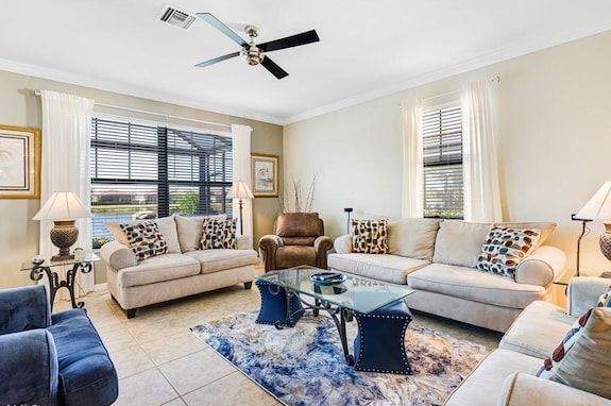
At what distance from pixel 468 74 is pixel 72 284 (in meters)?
4.69

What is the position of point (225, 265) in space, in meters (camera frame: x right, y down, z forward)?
(-0.95, 0.74, 3.61)

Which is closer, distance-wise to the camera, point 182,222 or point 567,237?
point 567,237

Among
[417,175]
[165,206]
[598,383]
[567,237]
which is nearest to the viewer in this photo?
[598,383]

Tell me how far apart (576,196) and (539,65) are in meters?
1.32

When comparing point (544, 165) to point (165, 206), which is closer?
point (544, 165)

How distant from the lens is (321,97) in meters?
4.56

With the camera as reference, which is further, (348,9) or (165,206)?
(165,206)

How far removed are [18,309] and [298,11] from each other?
107 inches

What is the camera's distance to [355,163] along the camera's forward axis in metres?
4.63

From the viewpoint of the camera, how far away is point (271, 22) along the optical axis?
257cm

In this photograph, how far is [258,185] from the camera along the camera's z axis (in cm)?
548

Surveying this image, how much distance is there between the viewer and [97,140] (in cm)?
394

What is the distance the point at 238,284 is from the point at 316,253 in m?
1.09

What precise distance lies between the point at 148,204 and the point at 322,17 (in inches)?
135

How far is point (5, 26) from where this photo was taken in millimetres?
2581

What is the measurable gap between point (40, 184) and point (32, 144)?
0.46 m

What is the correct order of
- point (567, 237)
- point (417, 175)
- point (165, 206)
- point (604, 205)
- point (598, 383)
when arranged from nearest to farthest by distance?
1. point (598, 383)
2. point (604, 205)
3. point (567, 237)
4. point (417, 175)
5. point (165, 206)

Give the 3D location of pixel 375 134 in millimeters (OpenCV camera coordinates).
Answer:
(1012, -992, 4337)

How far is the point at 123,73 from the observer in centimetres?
361

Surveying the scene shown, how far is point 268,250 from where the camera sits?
4113 millimetres

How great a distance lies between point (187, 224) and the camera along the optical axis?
13.3 ft

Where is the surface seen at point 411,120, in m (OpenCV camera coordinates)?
(1.36, -1.06, 3.85)
